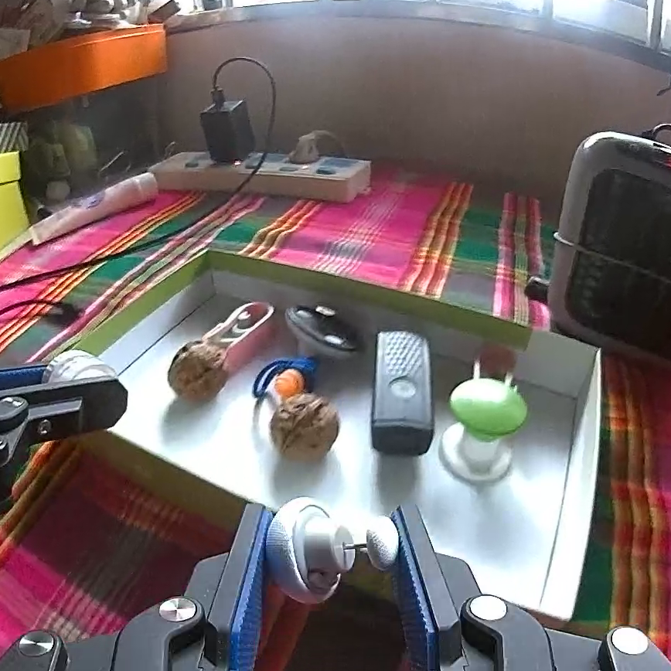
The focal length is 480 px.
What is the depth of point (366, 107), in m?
0.512
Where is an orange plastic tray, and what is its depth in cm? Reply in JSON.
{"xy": [52, 73], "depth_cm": 39.7}
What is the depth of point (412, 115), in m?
0.500
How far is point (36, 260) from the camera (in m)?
0.379
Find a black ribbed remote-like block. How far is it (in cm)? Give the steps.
Location: (404, 366)
Opposite edges: (372, 393), (431, 393)
Size in pixels = 431 - 372 = 59 px
Actual size ~ 2.6 cm
Distance = focal length * actual size / size in pixels = 480 * 2.6 / 59 = 21.2 cm
